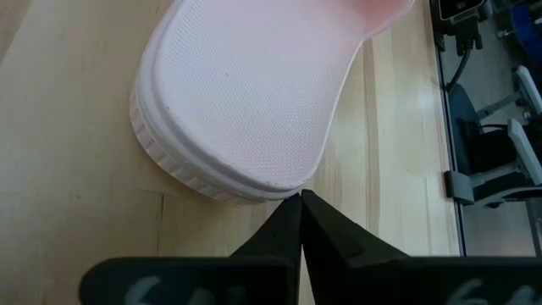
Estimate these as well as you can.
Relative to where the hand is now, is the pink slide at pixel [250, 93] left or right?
Should be left.

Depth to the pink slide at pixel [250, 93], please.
The depth is 110 millimetres.

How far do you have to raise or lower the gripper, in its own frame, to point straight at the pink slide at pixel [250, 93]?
That's 41 millimetres up, gripper frame.

